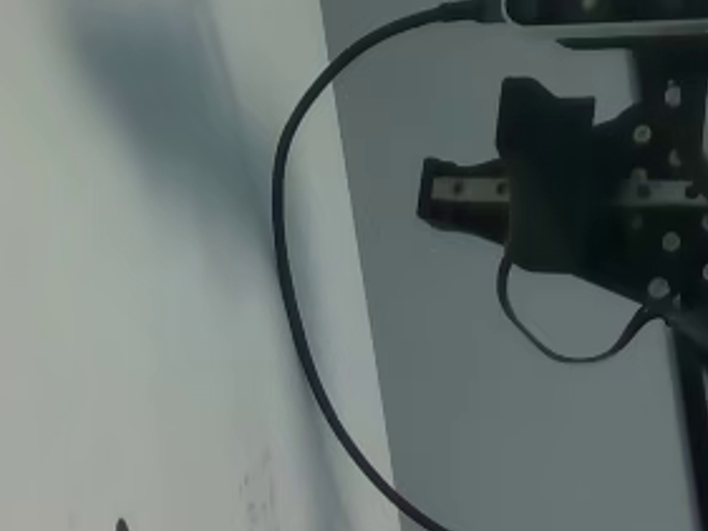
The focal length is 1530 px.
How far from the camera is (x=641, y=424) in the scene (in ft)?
4.152

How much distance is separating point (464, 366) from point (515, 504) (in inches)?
4.76

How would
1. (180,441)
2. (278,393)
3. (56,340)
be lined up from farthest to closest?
(278,393), (180,441), (56,340)

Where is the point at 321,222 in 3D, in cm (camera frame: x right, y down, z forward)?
(-1.8, -2.3, 83.6)

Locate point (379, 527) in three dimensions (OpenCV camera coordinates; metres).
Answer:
(0.014, 0.142, 0.854)

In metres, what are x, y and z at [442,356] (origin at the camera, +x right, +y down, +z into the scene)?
(0.074, 0.075, 1.290)

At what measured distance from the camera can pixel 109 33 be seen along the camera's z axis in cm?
54.2

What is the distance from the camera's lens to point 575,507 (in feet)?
4.212

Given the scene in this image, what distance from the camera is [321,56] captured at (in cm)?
92.2

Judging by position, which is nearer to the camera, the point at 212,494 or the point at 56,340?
the point at 56,340

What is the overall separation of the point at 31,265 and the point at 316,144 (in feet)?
1.384

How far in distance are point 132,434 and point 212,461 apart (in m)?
0.082

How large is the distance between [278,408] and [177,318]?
130 millimetres

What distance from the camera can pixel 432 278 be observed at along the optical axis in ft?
4.209

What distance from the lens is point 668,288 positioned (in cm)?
46.9

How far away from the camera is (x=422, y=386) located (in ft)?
4.253

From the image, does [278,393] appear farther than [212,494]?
Yes

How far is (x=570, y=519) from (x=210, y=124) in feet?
2.387

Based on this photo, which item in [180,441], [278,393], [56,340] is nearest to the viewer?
[56,340]

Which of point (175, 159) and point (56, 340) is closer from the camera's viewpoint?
point (56, 340)

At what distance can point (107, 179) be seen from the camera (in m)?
0.517

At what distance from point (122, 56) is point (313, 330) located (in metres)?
0.255

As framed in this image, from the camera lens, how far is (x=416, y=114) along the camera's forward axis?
127.0 cm
